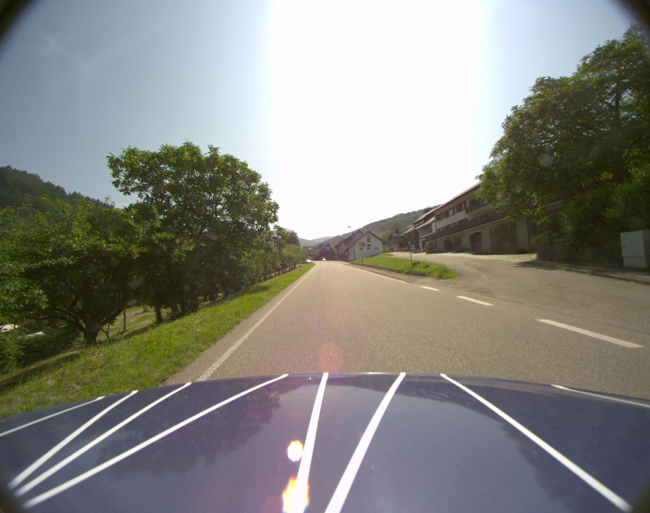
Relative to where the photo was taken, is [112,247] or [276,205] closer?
[112,247]

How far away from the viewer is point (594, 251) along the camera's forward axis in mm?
10826

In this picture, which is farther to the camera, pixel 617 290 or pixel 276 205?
pixel 276 205

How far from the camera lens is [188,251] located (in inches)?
291

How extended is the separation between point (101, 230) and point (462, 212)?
136ft

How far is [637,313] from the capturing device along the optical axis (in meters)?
5.12

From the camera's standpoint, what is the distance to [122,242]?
690 cm

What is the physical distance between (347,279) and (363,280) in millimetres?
1497

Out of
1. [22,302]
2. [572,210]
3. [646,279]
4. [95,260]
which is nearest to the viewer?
[22,302]

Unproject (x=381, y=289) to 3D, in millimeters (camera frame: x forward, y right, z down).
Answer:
(11385, 2740, 1526)

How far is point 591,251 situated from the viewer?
11.0 m

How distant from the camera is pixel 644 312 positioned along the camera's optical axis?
16.9 feet

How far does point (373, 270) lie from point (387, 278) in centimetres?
929

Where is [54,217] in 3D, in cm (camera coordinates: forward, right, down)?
(608, -723, -111)

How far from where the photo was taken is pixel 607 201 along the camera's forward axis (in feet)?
34.2

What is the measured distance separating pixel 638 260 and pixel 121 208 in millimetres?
20743

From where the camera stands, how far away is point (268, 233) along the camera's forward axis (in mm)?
11822

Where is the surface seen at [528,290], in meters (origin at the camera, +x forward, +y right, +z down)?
(8.22, 7.30, 1.15)

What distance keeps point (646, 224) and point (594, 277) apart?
276 centimetres

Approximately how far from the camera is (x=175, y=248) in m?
8.19

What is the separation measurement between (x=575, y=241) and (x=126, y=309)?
19519mm

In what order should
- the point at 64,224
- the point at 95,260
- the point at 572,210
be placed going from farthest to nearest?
the point at 572,210
the point at 64,224
the point at 95,260
